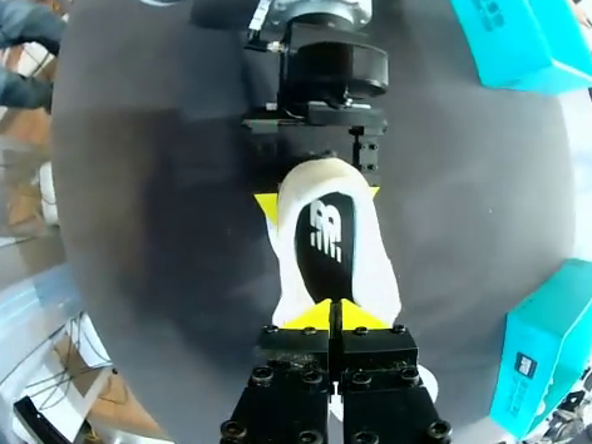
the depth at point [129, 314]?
10.7 inches.
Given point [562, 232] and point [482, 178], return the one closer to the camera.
Point [482, 178].
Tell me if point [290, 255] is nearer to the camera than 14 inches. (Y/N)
Y.
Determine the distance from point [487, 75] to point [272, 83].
12.8 inches.
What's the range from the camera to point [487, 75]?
11.0 inches.
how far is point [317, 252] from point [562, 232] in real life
22.9 inches.
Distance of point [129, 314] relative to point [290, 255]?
9.4 inches.
